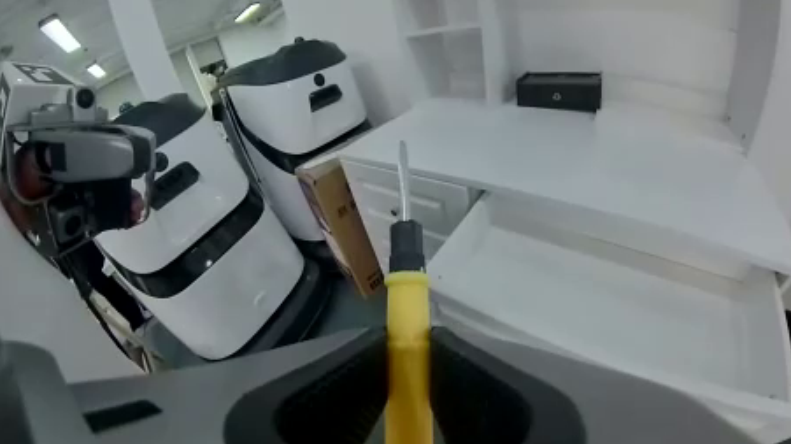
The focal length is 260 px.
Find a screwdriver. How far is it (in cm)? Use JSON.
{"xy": [407, 392], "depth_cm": 9.7}
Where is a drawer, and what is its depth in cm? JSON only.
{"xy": [621, 306], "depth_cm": 33.5}
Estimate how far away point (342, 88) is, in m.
1.038
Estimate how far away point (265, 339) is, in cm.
82.7
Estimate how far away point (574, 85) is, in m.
0.600
